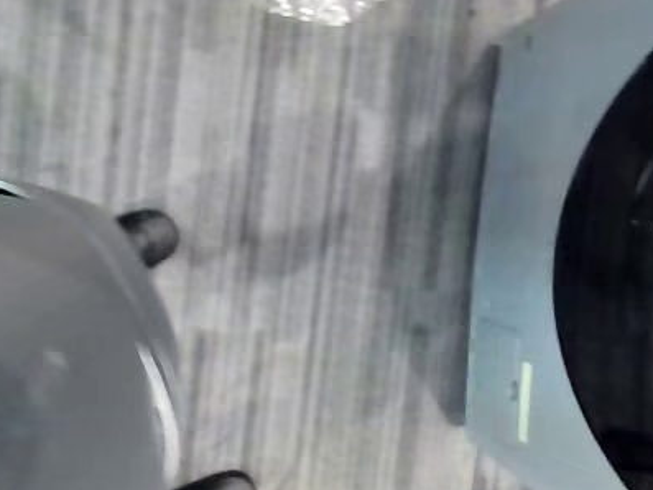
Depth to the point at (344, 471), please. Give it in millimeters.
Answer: The depth of the point at (344, 471) is 670mm.
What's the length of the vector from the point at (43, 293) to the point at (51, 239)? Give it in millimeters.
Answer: The estimated distance from the point at (51, 239) to the point at (43, 293) is 19mm.
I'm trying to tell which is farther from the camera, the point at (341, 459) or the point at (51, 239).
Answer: Checking the point at (341, 459) against the point at (51, 239), the farther from the camera turns out to be the point at (341, 459).
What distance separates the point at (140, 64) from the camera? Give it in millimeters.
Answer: The point at (140, 64) lies at roughly 611mm from the camera.
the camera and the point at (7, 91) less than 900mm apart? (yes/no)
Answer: yes
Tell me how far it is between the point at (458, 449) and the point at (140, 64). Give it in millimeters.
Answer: The estimated distance from the point at (140, 64) to the point at (458, 449) is 663mm.
